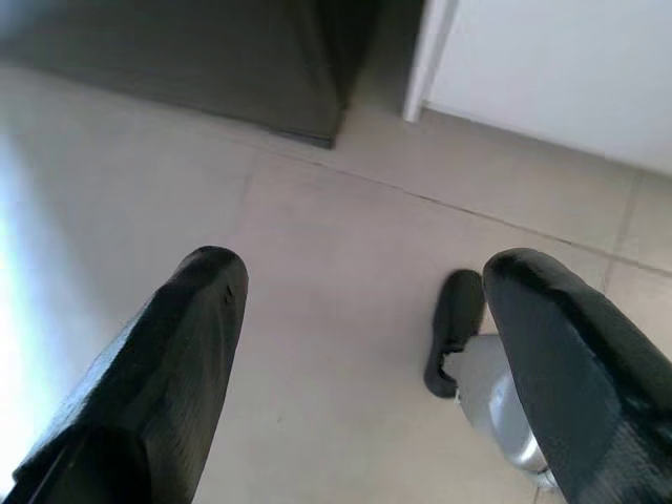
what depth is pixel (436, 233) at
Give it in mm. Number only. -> 633
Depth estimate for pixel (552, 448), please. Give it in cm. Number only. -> 7.8
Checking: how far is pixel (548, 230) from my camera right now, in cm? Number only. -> 62.0
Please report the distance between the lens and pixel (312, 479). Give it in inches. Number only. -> 25.4
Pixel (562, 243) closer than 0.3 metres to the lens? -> no
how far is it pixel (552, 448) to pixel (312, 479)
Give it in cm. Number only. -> 64.9
